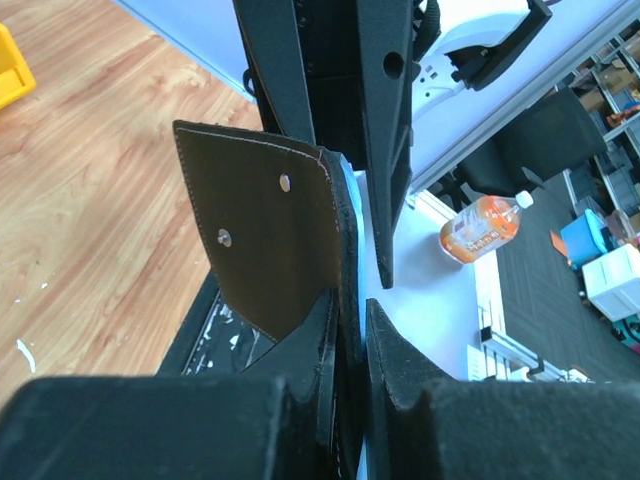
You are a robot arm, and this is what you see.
Does the point at [351, 378] sit beyond the 8 cm mark from the camera?
Yes
Does the point at [161, 235] sit beyond the 25 cm mark from the camera?
Yes
Does the point at [246, 190] sit beyond the 30 cm mark from the camera?
No
Does the point at [8, 336] sit beyond the 52 cm mark from the camera?
No
